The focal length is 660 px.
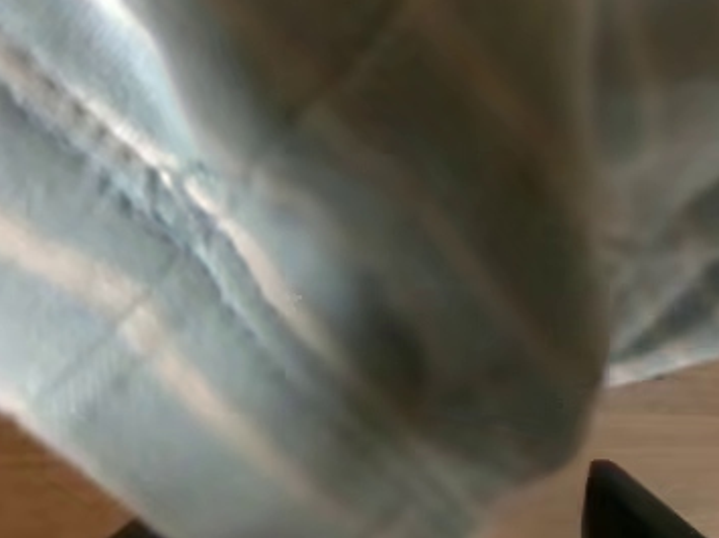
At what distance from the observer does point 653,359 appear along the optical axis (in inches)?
3.98

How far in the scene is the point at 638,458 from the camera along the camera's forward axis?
0.161 meters

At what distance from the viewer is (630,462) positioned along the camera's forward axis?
161mm

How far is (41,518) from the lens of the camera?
0.121m

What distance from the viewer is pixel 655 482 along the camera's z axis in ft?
0.567

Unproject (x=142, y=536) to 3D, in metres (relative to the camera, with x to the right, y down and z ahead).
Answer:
(-0.023, 0.028, 0.072)

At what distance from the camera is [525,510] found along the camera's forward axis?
16.4 cm

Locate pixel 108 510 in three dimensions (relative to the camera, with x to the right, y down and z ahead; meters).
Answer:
(-0.045, 0.044, 0.124)

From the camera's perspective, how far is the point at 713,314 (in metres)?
0.098

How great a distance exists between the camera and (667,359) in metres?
0.102

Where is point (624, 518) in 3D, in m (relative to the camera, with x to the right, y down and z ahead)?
(0.031, 0.030, 0.075)

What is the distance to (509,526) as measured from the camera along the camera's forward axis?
168mm
